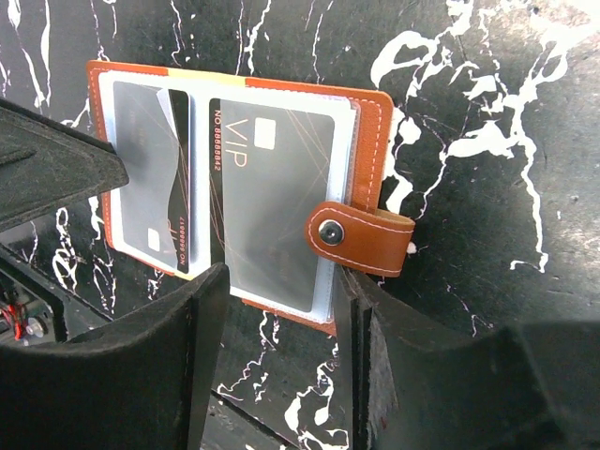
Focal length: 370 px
- How far from the camera would you say the spot at pixel <320, 22> is? A rough figure will do.
- 0.13 metres.
- If I drew a straight line from the spot at pixel <349, 176> to the spot at pixel <320, 22>, how long would it be? A rough figure will do.
- 0.06 metres.
- Tell me how far into the scene the spot at pixel <361, 65> sits, measured from the camera. A rough figure will do.
- 0.13 metres.
- dist the spot at pixel <112, 235> to the spot at pixel <261, 180>? A rough figure will do.
- 0.11 metres.
- Estimate the true distance between the spot at pixel <547, 56> and the spot at pixel <361, 65>. A rough figure will do.
- 0.05 metres.
- Estimate the distance between the camera and the spot at pixel <112, 235>. A rough figure will do.
- 0.21 metres.
- Between the spot at pixel <261, 180> and the spot at pixel <547, 56>, which is nearer the lens?
- The spot at pixel <547, 56>.
- What's the range from the camera to the spot at pixel <349, 176>? A rough figure will do.
- 0.13 metres.
